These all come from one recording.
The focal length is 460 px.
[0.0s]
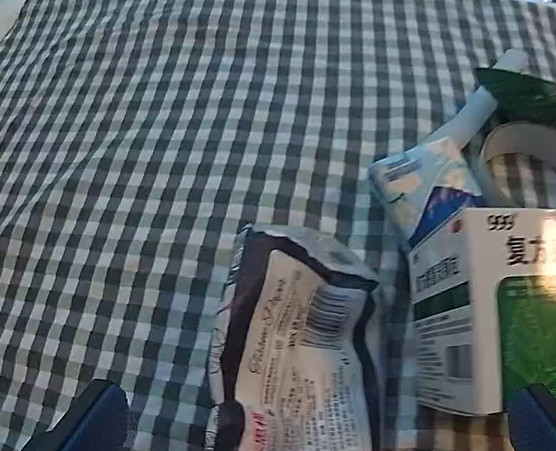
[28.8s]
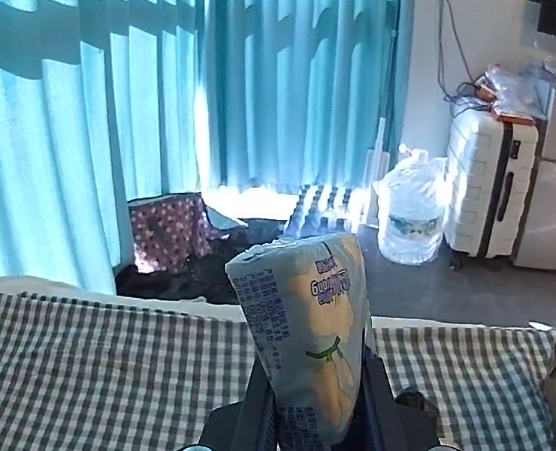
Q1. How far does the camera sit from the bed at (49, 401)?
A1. Approximately 48.4cm.

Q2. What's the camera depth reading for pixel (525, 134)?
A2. Approximately 153.7cm.

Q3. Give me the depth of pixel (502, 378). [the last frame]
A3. Approximately 51.2cm.

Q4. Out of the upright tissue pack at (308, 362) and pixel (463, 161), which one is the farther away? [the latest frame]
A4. Pixel (463, 161).

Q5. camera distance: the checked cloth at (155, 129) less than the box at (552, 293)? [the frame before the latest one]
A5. Nope.

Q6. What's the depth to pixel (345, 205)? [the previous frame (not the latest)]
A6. Approximately 27.5cm.

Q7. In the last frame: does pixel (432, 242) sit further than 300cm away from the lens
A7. Nope.

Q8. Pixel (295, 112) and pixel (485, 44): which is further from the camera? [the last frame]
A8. Pixel (295, 112).

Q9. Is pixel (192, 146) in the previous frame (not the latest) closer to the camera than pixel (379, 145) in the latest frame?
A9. Yep.

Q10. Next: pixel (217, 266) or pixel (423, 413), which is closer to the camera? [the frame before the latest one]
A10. Pixel (423, 413).

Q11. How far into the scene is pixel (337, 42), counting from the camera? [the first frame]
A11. Approximately 35.0cm.

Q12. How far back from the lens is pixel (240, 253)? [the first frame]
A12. Approximately 19.2cm.

